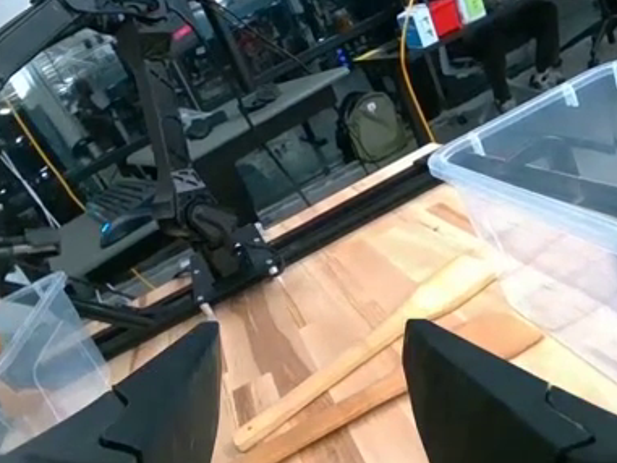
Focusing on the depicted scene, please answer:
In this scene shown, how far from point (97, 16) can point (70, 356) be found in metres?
0.41

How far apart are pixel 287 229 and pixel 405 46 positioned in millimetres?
1890

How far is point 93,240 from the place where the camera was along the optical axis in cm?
117.0

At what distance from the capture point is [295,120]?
1196 millimetres

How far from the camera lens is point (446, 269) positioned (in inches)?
22.03

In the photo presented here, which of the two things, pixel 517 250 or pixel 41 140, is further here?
pixel 41 140

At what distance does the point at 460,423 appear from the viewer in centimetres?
8.2

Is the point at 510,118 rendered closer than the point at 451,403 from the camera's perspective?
No

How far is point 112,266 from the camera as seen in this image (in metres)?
1.02

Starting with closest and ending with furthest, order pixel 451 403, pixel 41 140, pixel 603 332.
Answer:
pixel 451 403 < pixel 603 332 < pixel 41 140

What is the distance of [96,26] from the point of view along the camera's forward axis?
0.63 meters

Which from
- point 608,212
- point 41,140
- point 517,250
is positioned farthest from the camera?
point 41,140

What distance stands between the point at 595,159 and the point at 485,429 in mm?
457

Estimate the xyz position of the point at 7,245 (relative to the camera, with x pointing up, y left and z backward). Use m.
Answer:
(-0.014, 0.305, -0.507)

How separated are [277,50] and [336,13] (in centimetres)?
48.2

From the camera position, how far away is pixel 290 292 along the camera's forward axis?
670 millimetres

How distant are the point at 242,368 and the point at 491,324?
0.848 ft

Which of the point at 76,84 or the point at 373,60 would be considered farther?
the point at 76,84

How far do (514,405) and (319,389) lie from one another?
0.42 meters

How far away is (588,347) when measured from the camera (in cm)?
36.8

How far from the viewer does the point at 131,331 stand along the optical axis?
28.65 inches

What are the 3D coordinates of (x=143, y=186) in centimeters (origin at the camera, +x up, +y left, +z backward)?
(11.3, 42.0, -130.4)

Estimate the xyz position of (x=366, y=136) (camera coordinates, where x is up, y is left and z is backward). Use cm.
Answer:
(63.2, -38.3, -357.0)
